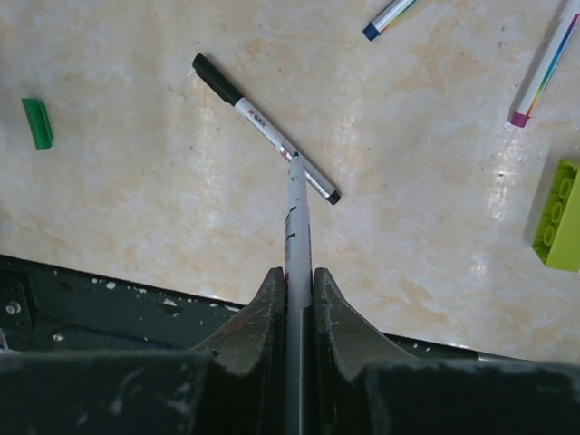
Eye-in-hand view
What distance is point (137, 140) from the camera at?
323 mm, roughly.

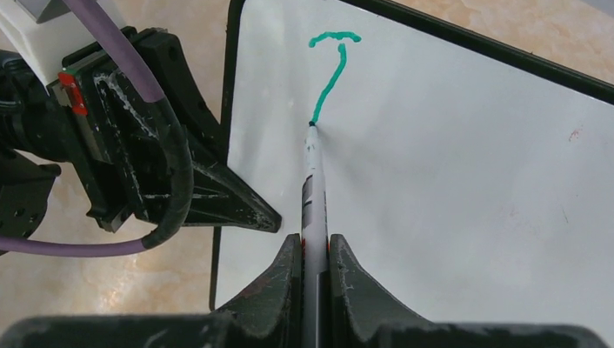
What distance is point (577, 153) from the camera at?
153 mm, roughly.

